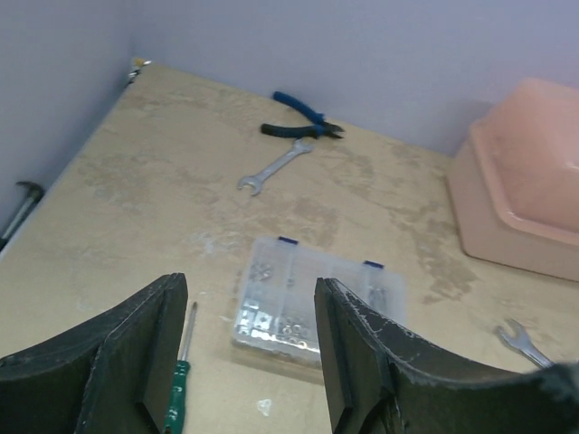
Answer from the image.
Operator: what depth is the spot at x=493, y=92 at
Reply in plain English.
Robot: The photo places the spot at x=493, y=92 at a depth of 66.0 centimetres.
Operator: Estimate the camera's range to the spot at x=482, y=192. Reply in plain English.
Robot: The depth of the spot at x=482, y=192 is 58.4 centimetres.
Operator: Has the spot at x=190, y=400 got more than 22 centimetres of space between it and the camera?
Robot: Yep
